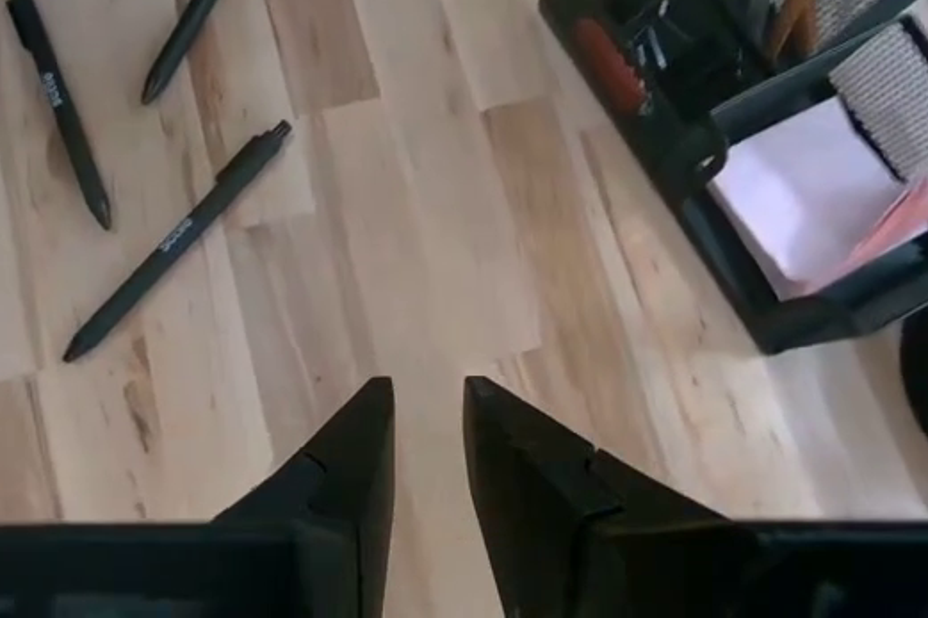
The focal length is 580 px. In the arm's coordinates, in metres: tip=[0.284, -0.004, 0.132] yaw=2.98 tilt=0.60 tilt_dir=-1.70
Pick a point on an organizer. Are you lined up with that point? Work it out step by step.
Organizer: pixel (697, 91)
Where the gripper would land if lowered vertically: (414, 422)
Gap right in the image ≈ 0.129 m
Gap up in the image ≈ 0.146 m
Image right, in the arm's axes = (cos(yaw), sin(yaw)) = (cos(2.98), sin(2.98)) = (-0.987, 0.161)
Image up, in the arm's axes = (-sin(yaw), cos(yaw)) = (-0.161, -0.987)
Move = gap right · image right + gap up · image up = 0.129 · (-0.987, 0.161) + 0.146 · (-0.161, -0.987) = (-0.151, -0.123) m
Goal = tip + move = (0.284, -0.004) + (-0.151, -0.123) = (0.133, -0.127) m
Length of the move = √((-0.151)² + (-0.123)²) = 0.195 m
Lined up (within 0.02 m)? 0.195 ≥ 0.02, so no
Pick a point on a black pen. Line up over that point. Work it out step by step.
Black pen: pixel (20, 6)
Where the gripper would land if lowered vertically: (414, 422)
Gap right in the image ≈ -0.190 m
Gap up in the image ≈ 0.195 m
Image right, in the arm's axes = (cos(yaw), sin(yaw)) = (cos(2.98), sin(2.98)) = (-0.987, 0.161)
Image up, in the arm's axes = (-sin(yaw), cos(yaw)) = (-0.161, -0.987)
Move = gap right · image right + gap up · image up = -0.190 · (-0.987, 0.161) + 0.195 · (-0.161, -0.987) = (0.156, -0.223) m
Goal = tip + move = (0.284, -0.004) + (0.156, -0.223) = (0.440, -0.227) m
Length of the move = √(0.156² + (-0.223)²) = 0.272 m
Lined up before moving (within 0.02 m)? 0.272 ≥ 0.02, so no
